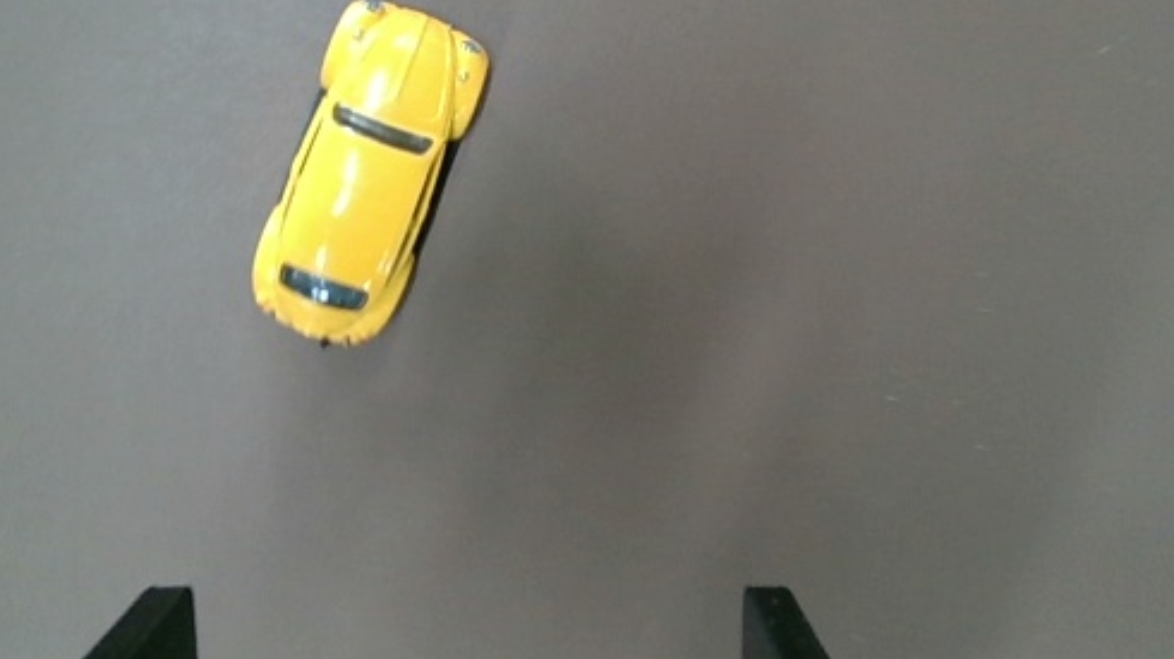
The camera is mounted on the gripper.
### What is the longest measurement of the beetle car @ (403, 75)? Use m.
0.104 m

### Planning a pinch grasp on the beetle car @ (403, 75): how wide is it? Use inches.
1.7 in

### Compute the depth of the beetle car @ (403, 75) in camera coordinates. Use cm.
27.0 cm

